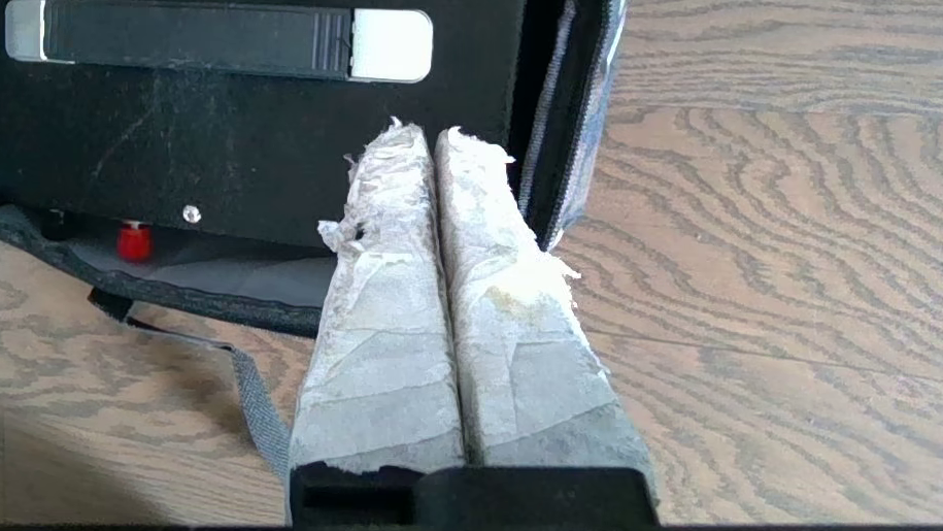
Wider than 4 cm? I mean the strap handle.
Answer: no
